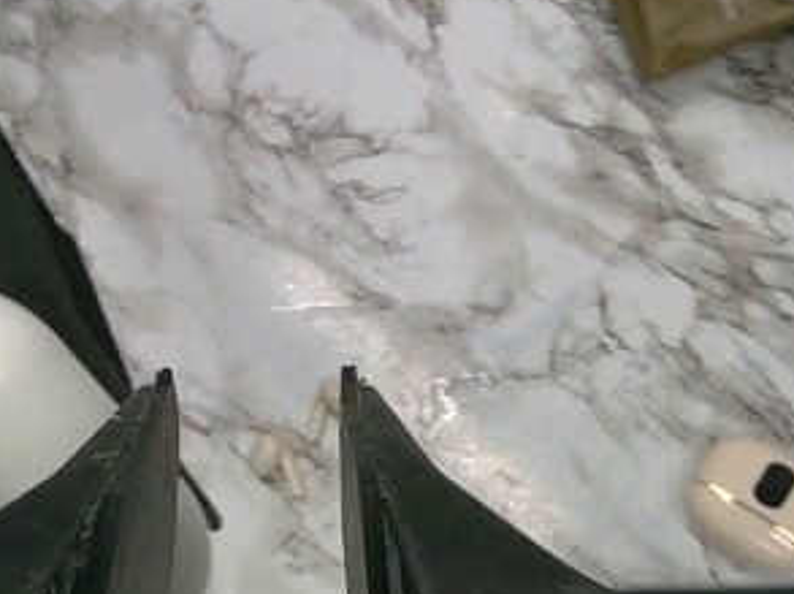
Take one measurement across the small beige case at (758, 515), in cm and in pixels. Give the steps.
Physical size ≈ 4.6 cm
Edges: (732, 560), (793, 458)
Size in the image = √((793 − 732)² + (560 − 458)²) = 119 px
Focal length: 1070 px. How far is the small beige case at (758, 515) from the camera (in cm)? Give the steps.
Depth = focal length × physical size / size in the image = 1070 × 4.6 / 119 = 41.4 cm
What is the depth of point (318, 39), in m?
0.563
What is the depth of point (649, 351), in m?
0.461
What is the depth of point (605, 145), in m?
0.505
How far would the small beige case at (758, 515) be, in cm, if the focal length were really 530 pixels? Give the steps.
Depth = focal length × physical size / size in the image = 530 × 4.6 / 119 = 20.5 cm
